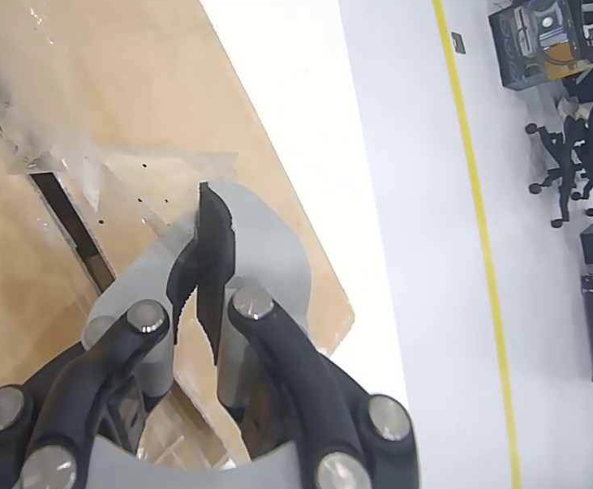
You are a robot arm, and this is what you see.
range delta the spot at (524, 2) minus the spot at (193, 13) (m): 2.32
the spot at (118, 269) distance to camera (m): 0.15
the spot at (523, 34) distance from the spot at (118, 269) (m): 3.07
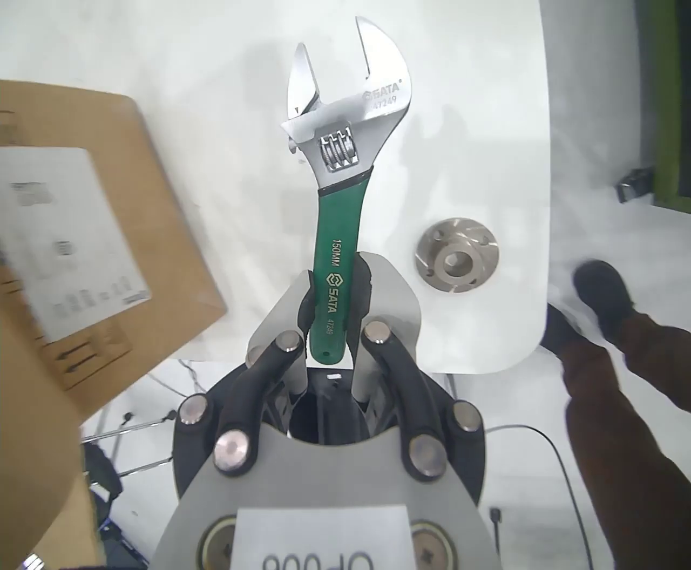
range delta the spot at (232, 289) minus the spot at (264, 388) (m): 0.21
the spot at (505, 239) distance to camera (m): 0.18
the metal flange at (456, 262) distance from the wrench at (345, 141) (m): 0.12
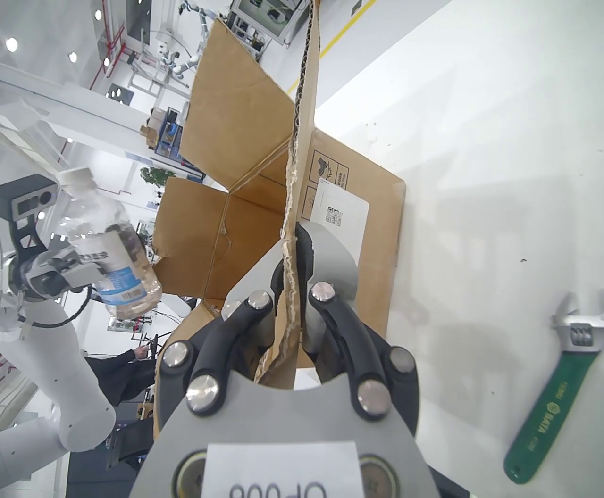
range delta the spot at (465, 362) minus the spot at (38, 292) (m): -0.06
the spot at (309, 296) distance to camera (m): 0.09
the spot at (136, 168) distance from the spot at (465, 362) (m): 7.07
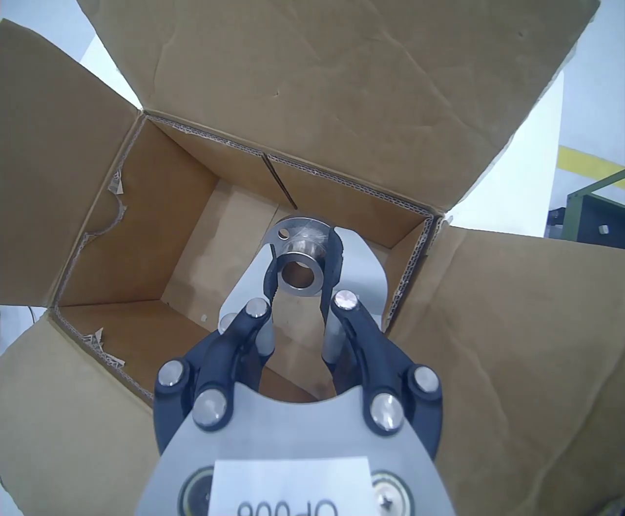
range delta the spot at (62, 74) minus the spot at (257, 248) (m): -0.18
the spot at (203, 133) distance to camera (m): 0.23
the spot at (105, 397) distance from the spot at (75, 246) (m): 0.15
